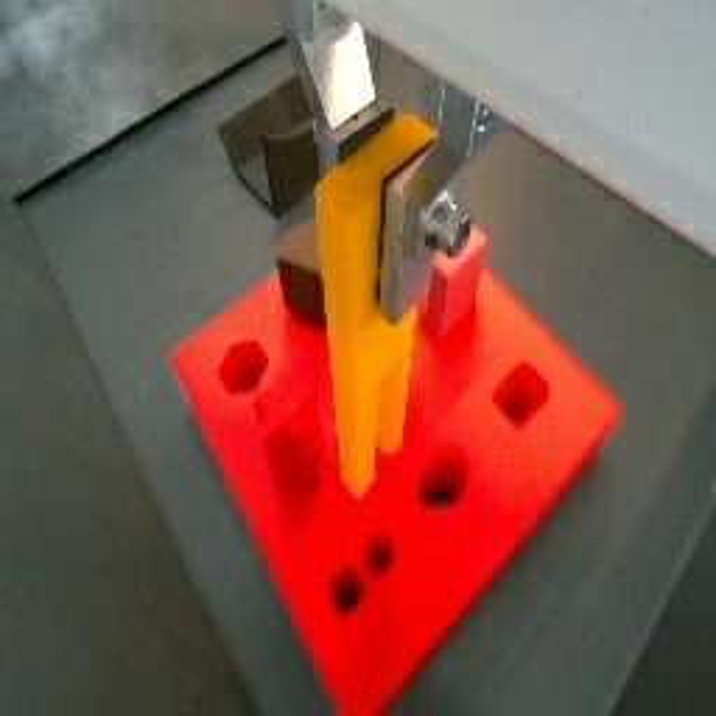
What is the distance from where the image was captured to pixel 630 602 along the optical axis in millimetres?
284

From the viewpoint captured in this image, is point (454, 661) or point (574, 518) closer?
point (454, 661)

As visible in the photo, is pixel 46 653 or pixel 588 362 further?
pixel 588 362

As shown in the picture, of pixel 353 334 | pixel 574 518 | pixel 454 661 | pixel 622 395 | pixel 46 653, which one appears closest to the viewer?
pixel 353 334

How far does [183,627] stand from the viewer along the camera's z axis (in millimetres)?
270

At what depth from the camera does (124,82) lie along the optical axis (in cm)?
53.2

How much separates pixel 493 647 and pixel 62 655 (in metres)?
0.24

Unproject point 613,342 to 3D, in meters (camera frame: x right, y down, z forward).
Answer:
(0.228, -0.012, 0.375)

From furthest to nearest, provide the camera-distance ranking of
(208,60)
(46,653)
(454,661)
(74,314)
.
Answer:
1. (208,60)
2. (74,314)
3. (454,661)
4. (46,653)

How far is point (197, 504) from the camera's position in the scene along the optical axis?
327 mm

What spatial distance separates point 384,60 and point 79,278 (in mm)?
435

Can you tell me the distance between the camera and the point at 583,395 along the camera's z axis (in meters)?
0.30

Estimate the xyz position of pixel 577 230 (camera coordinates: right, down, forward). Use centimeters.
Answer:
(22.8, -9.8, 43.6)

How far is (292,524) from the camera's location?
267 mm

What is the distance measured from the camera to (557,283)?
16.04 inches

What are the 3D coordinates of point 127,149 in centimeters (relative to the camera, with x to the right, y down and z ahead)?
(-27.3, -19.4, 53.2)

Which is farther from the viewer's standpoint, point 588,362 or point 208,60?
point 208,60

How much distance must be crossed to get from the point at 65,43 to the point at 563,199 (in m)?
0.58

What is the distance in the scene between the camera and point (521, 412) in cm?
32.9

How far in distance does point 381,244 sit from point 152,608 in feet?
0.77

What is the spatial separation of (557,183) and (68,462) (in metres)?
0.49

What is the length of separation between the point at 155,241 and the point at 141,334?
0.306 ft

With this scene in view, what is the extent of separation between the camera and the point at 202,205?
0.48 meters
